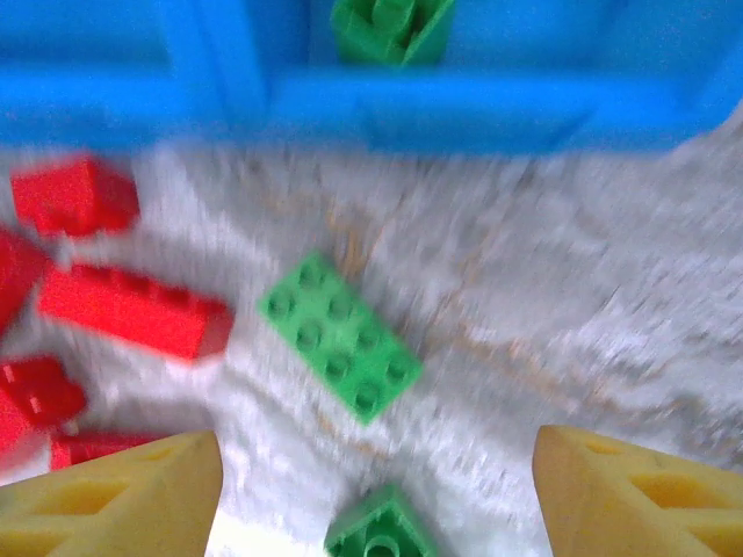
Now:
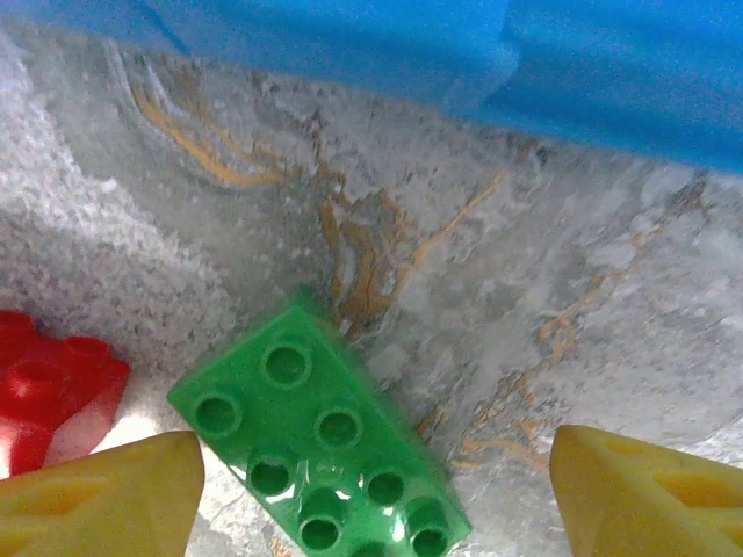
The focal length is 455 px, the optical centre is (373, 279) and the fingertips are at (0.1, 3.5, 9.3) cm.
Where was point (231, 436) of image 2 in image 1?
[286, 320]
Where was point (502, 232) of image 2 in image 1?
[423, 213]
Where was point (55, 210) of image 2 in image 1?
[197, 237]
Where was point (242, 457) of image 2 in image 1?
[292, 333]
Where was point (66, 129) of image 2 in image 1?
[203, 195]
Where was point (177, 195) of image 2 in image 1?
[254, 220]
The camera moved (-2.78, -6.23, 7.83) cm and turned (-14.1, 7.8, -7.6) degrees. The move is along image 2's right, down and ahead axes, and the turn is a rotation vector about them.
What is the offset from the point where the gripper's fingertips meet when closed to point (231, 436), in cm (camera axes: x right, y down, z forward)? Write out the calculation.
Same point in image 1: (286, 320)
Lens distortion: small
Corrected for the turn = (286, 320) rotated by (14.1, -7.8, 7.6) degrees = (221, 190)
Parallax in y = 190 - 436 = -246 px
Pixels from centre = 190 - 279 = -89 px
Depth = (focal length * move down - pixels from centre * move ahead) / parallax = (455 * (-6.23) - (-89) * 7.83) / (-246) = (-2834.65 - (-696.87)) / (-246) = -2137.78 / (-246) = 8.7 cm
Right of the camera = (x - centre x) * depth / focal length = (231 - 373) * 8.7 / 455 = -2.7 cm
Down from the camera = (y - centre y) * depth / focal length = (436 - 279) * 8.7 / 455 = 3.0 cm
Offset = (right, down, depth) - fingertips = (-2.7, 3.0, 8.7) - (0.1, 3.5, 9.3) = (-2.8, -0.5, -0.6) cm
Is that point where the fingertips would close? maybe
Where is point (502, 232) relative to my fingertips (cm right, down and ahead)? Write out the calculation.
Same point in image 1: (423, 213)
Lens distortion: small
Corrected for the turn = (423, 213) rotated by (14.1, -7.8, 7.6) degrees = (379, 97)
Parallax in y = 97 - 232 = -135 px
Pixels from centre = 97 - 279 = -182 px
Depth = (focal length * move down - pixels from centre * move ahead) / parallax = (455 * (-6.23) - (-182) * 7.83) / (-135) = (-2834.65 - (-1425.06)) / (-135) = -1409.59 / (-135) = 10.4 cm
Right of the camera = (x - centre x) * depth / focal length = (502 - 373) * 10.4 / 455 = 2.9 cm
Down from the camera = (y - centre y) * depth / focal length = (232 - 279) * 10.4 / 455 = -1.1 cm
Offset = (right, down, depth) - fingertips = (2.9, -1.1, 10.4) - (0.1, 3.5, 9.3) = (2.8, -4.6, 1.1) cm
Is that point where the fingertips would close? no
